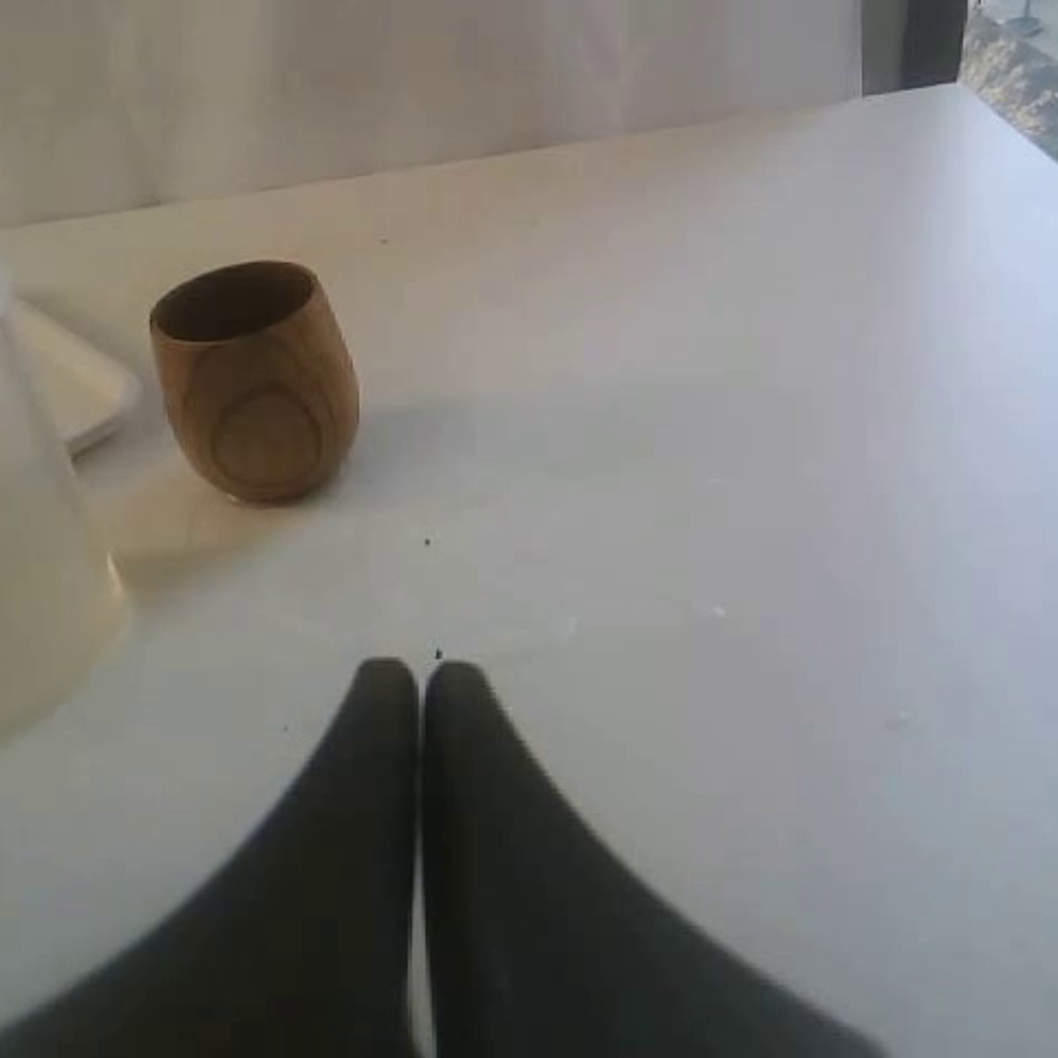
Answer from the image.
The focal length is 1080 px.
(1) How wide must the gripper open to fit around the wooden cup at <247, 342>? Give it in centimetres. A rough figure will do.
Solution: 8 cm.
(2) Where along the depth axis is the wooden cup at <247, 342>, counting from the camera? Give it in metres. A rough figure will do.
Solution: 0.41 m.
